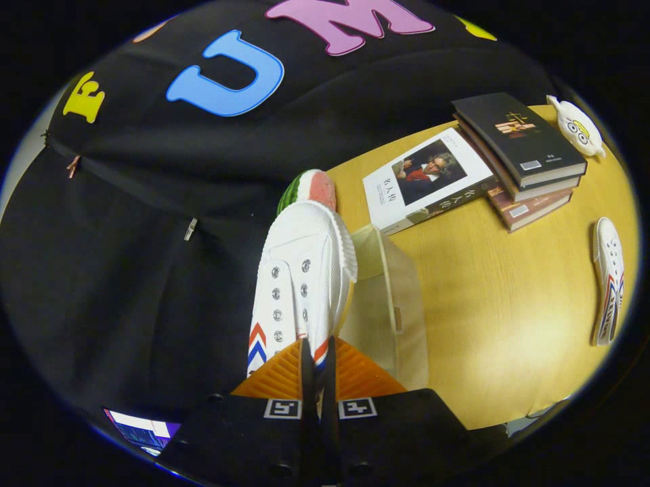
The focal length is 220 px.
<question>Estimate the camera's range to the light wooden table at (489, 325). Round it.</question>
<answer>0.27 meters</answer>
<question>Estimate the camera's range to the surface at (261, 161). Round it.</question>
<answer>0.76 meters</answer>
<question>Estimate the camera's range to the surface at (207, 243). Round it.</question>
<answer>1.02 meters</answer>
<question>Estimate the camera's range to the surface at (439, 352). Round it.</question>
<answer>0.31 meters</answer>
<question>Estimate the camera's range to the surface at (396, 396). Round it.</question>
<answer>0.06 meters</answer>
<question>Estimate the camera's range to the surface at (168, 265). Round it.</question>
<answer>0.82 meters</answer>
